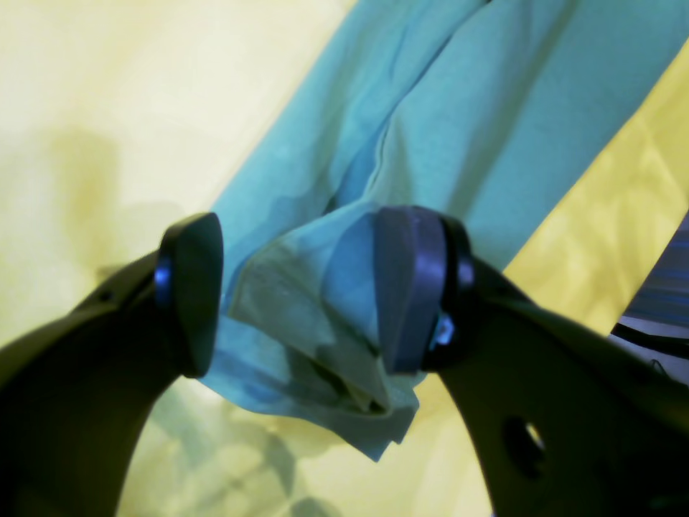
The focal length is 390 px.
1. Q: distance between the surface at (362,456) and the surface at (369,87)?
That's roughly 182 millimetres.
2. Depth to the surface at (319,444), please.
About 190 millimetres from the camera.
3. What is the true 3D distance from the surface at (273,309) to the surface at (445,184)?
Looks like 109 millimetres.
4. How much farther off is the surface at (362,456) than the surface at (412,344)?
The surface at (362,456) sits 111 millimetres further back.
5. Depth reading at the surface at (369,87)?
188 millimetres.
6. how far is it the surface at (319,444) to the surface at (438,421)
About 65 millimetres apart.
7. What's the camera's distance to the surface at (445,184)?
I'd estimate 203 millimetres.
